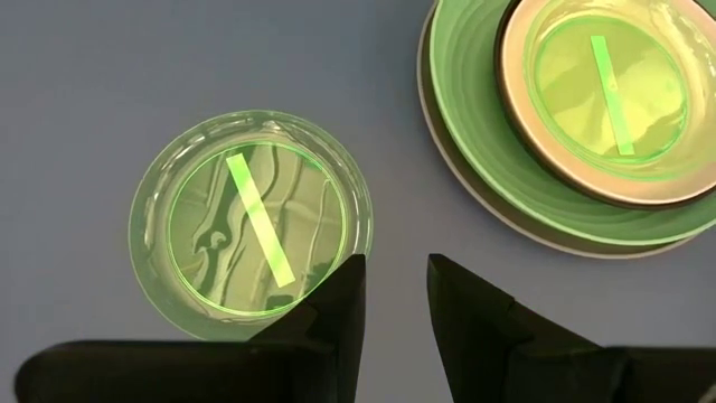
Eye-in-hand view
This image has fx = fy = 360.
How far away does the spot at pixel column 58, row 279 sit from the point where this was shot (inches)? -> 9.0 inches
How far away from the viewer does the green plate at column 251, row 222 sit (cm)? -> 24.6 centimeters
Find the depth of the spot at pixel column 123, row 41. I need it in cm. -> 26.4 centimeters
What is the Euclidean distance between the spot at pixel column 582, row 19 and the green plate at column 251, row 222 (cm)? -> 29.4 centimeters
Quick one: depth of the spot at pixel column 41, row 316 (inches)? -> 8.8 inches
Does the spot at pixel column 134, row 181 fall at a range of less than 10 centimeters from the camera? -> Nope
